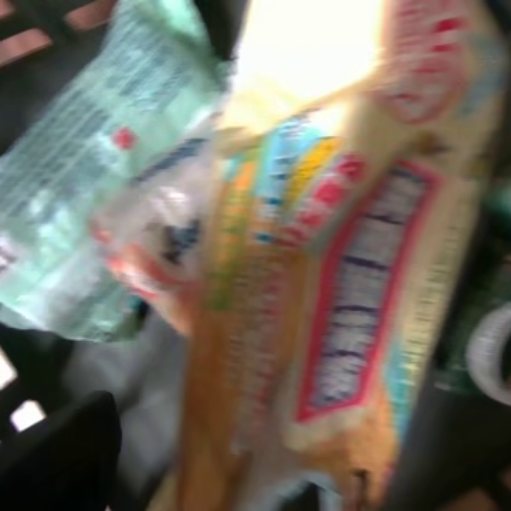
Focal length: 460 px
Q: Operator question: is the teal packet seen at (0,233) on the right of the gripper? Return a boolean.
A: false
Q: In gripper-forward terms, how far away is the teal packet seen at (0,233) from the tips (inches)?
A: 2.0 in
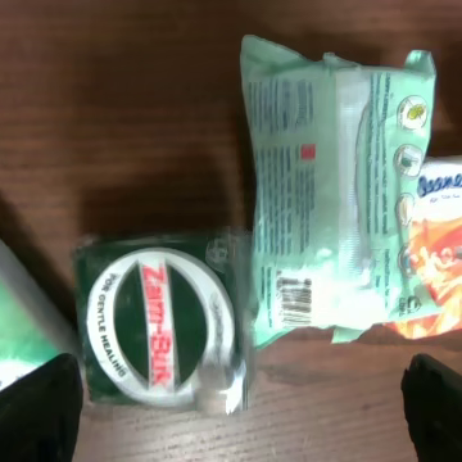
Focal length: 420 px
Q: Operator question: is the barcode on the right of the gripper? Return a boolean.
A: true
Q: In gripper-forward terms, how far away is the orange packet seen at (454,248) from the tips (inches)?
A: 3.1 in
